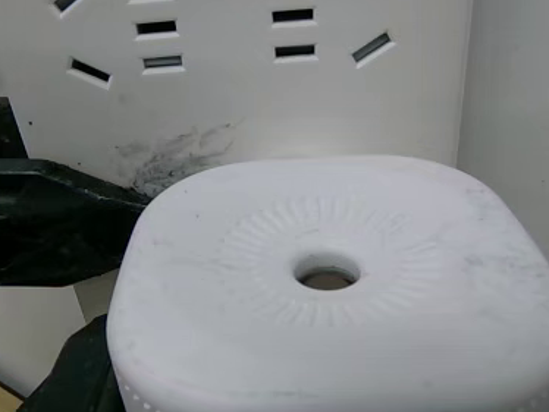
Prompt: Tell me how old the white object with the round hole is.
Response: Can't tell from the photo.

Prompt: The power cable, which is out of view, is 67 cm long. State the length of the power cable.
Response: The power cable is 67 cm long.

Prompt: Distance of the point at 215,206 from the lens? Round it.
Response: 3 in.

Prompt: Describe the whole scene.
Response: A white, stool-like plastic object with rounded corners fills much of the foreground, with a round hole in its top ringed by radiating ridges. Behind it is a pale panel with several rectangular slots and a dark smudge. Black gripper parts reach in from the left edge.

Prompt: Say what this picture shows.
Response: A white, rounded plastic object that looks like a stool, with a round hole in its top, stands in front of a pale panel with slots, with dark gripper parts at the left.

